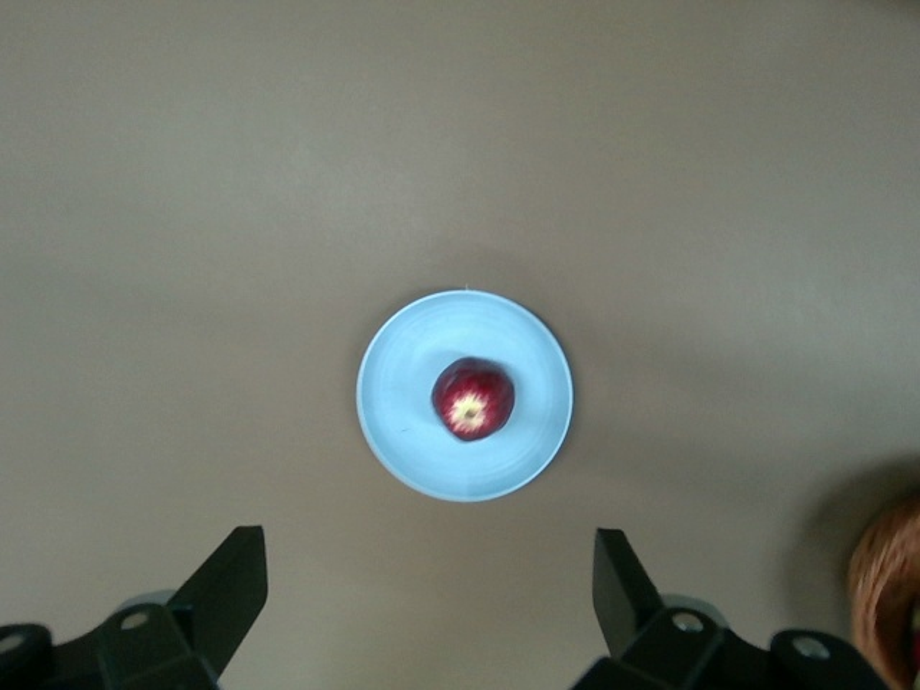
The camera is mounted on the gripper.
**Question:** In a largest-first ranking, would it be wrong to place the dark red apple behind the blue plate at 446,327?
**Answer:** no

**Question:** Is it false that the dark red apple is smaller than the blue plate at 446,327 in real life?
**Answer:** no

